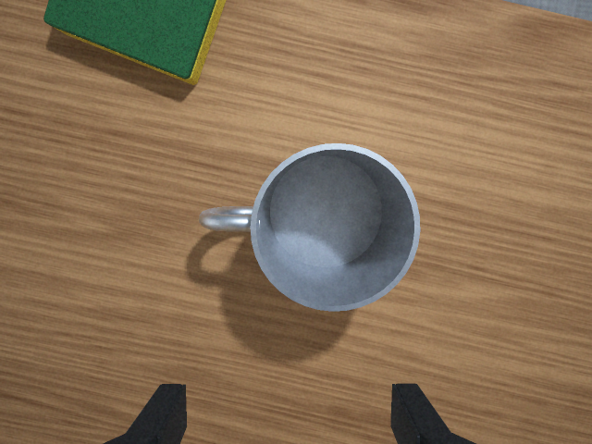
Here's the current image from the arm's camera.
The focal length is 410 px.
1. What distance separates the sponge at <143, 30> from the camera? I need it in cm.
about 26.8 cm
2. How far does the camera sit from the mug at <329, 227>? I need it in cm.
about 30.4 cm
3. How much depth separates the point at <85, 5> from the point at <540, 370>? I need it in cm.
about 5.2 cm
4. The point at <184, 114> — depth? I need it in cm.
about 30.0 cm
